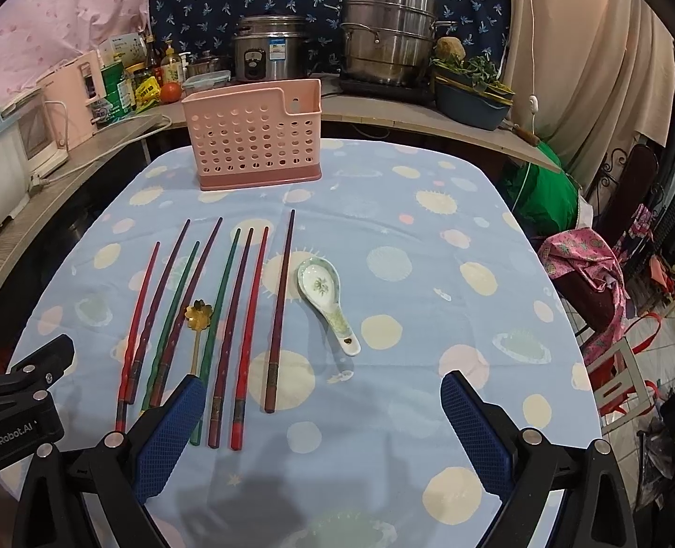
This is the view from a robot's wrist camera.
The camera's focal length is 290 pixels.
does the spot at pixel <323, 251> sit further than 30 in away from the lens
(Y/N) N
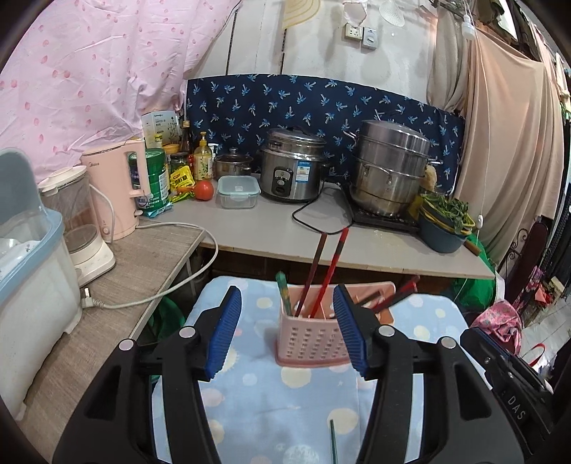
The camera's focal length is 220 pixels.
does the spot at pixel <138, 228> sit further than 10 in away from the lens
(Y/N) Y
